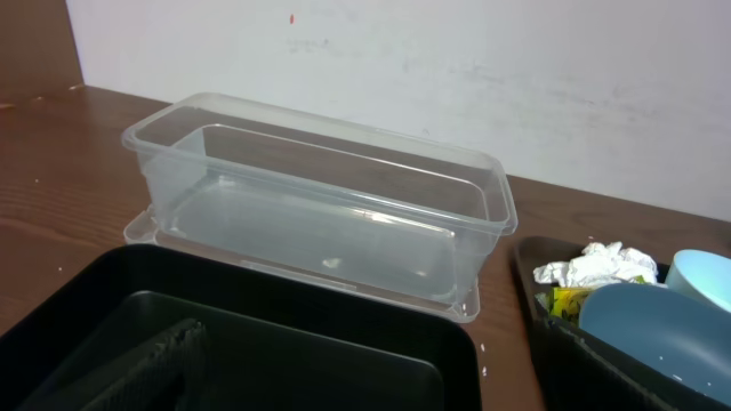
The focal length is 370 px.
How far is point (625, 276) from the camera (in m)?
0.374
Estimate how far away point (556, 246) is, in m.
0.435
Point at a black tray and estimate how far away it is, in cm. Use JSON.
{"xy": [318, 348], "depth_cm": 27.7}
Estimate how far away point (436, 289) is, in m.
0.329
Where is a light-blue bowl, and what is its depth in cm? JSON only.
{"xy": [699, 274], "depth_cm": 37.3}
